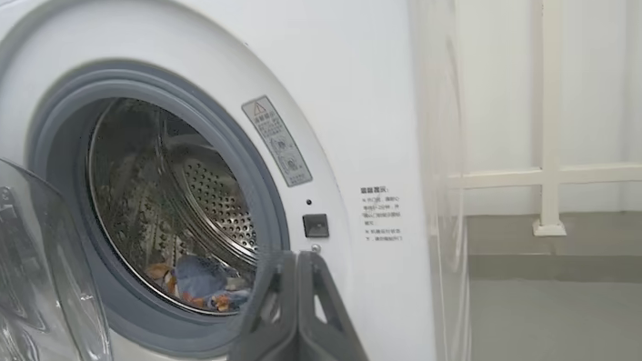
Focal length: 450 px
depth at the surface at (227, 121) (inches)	15.9
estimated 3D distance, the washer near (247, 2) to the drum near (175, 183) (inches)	23.7
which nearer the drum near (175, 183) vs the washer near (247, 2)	washer
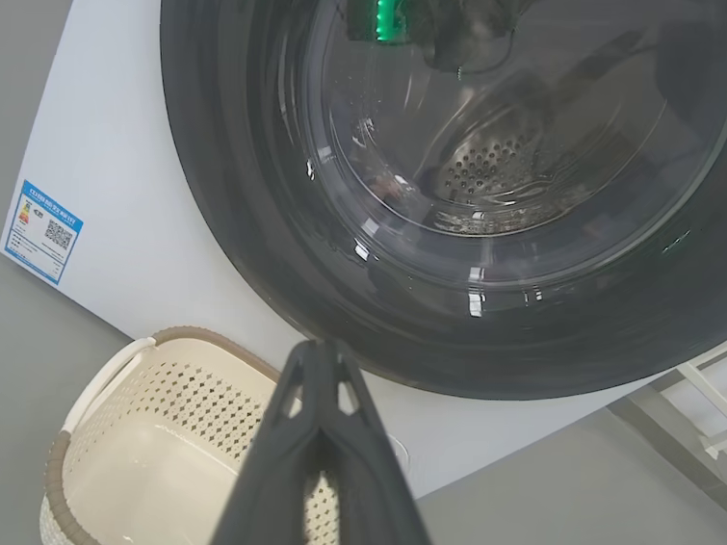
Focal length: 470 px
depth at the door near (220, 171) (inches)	15.4
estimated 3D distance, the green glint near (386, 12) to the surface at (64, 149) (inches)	12.5
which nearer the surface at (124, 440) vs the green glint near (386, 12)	green glint near (386, 12)
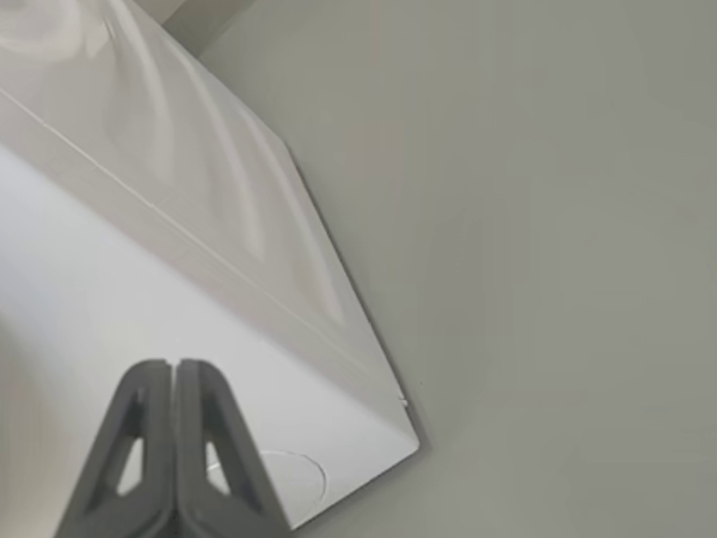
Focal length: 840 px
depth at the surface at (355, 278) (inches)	30.8
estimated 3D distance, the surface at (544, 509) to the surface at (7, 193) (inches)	15.1
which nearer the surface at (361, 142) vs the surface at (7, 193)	surface at (7, 193)
